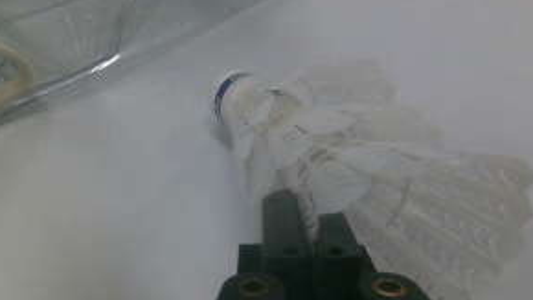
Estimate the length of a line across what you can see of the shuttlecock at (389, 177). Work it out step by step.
Real size ~ 13.1 cm
Opposite edges: (214, 82), (521, 249)
Apparent size = sqrt((521 - 214)**2 + (249 - 82)**2) = 349 px
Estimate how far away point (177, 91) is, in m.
0.211
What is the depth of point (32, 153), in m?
0.196
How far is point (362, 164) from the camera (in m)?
0.113
